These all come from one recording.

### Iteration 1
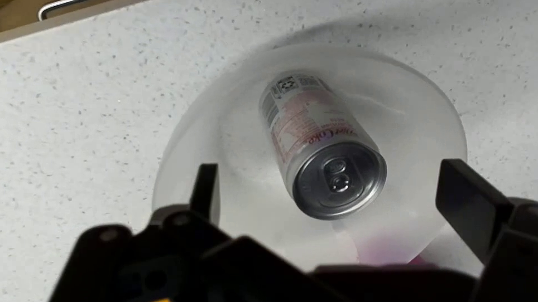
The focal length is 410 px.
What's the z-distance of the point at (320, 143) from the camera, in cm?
21.5

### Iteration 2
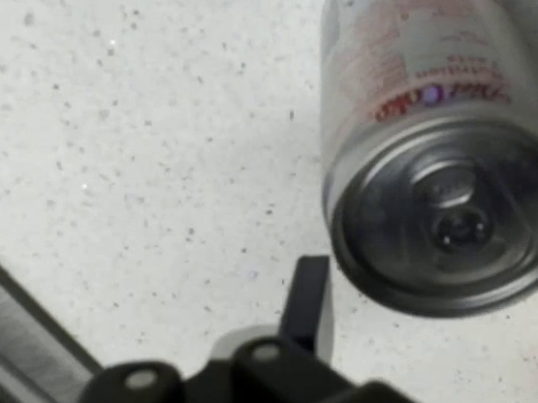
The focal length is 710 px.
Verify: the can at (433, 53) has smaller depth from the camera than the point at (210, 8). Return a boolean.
true
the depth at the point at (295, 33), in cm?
22.9
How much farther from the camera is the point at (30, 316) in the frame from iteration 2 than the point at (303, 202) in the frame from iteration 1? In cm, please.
8.1
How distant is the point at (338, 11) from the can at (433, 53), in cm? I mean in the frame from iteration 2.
5.4
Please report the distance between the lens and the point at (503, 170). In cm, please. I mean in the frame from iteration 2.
13.3
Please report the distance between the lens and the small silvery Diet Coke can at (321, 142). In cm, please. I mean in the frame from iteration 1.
21.5
